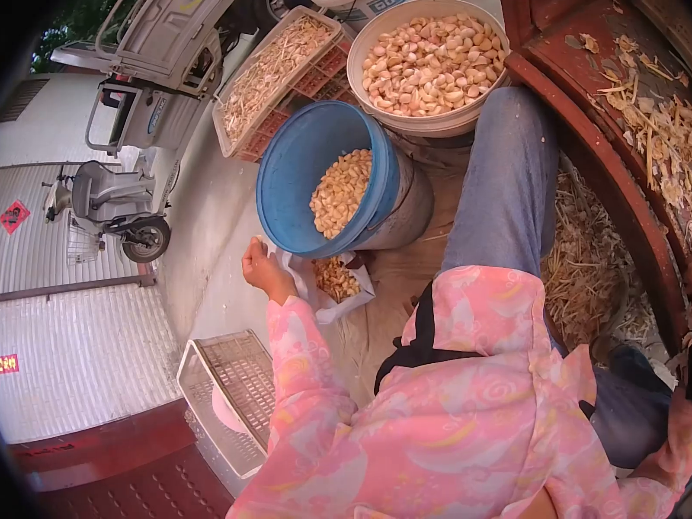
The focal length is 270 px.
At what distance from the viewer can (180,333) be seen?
143.6 centimetres

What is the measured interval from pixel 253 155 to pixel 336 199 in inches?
13.65

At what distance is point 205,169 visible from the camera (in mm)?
1309

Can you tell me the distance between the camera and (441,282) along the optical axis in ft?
1.213

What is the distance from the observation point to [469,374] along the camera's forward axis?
193 mm

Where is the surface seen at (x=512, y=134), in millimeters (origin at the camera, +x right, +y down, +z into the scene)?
(202, -159, 255)

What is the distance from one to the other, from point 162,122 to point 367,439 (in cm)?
128.1

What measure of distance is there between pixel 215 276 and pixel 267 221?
34.05 inches

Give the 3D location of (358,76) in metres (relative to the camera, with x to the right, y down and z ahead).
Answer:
(0.016, -0.361, 0.435)

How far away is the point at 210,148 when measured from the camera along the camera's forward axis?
4.173 ft

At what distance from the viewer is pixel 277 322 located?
0.374 meters

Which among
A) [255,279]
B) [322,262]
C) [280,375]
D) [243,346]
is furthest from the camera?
[243,346]

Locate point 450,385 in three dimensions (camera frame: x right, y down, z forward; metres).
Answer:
(0.086, 0.106, 0.192)

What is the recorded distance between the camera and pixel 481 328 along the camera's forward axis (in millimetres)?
274

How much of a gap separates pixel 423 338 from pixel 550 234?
1.146ft

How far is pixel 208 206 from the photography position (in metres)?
1.298

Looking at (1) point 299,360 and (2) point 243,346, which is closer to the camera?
(1) point 299,360

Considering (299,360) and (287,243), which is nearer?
(299,360)

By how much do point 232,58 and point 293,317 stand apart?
1836 mm

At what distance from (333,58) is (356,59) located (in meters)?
0.221

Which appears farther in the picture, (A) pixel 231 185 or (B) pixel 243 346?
(A) pixel 231 185

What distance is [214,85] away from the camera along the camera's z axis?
0.877 m

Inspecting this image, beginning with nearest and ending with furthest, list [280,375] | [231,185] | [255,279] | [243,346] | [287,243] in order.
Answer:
1. [280,375]
2. [255,279]
3. [287,243]
4. [243,346]
5. [231,185]
